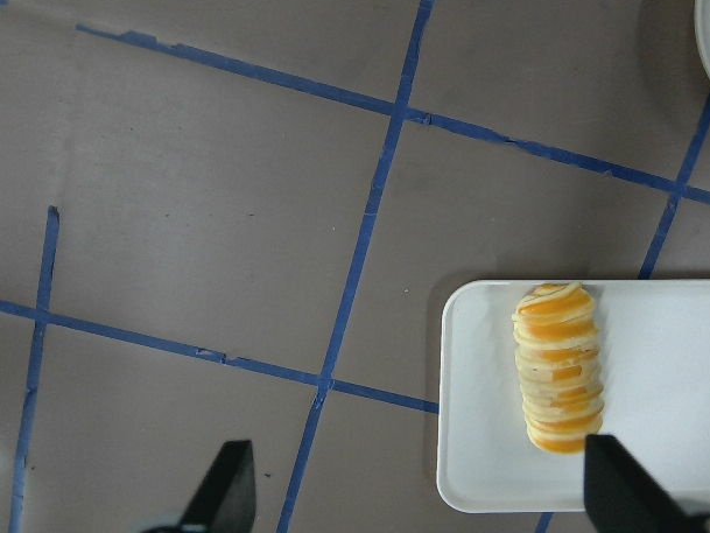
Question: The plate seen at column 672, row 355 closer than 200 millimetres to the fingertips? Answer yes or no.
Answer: no

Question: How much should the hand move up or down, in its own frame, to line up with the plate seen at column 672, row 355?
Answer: 65 millimetres down

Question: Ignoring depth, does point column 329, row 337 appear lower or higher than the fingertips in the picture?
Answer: higher

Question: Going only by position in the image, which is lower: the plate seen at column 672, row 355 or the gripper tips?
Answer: the gripper tips

